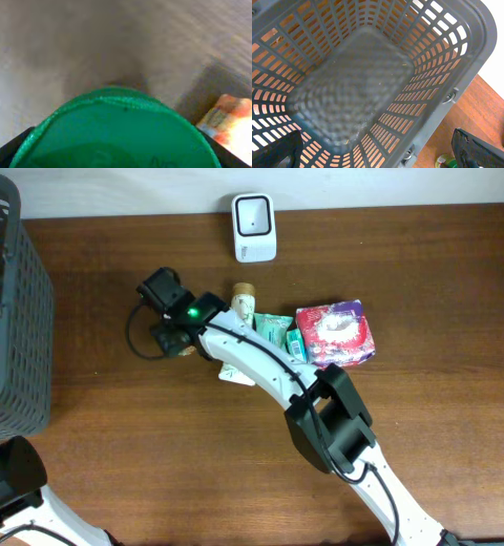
How far is the green-lidded container located at (114,136) from my fingertips? Answer in m. Answer in JSON. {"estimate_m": 0.04}
How far must the arm move sideways so the gripper is aligned with the orange-pink packet located at (249,131)? Answer in m. Answer in JSON. Use signs: + is right. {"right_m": 0.08}
Give the depth of the orange-pink packet located at (249,131) relative to the camera. Answer in m. Answer in JSON. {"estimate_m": 0.11}
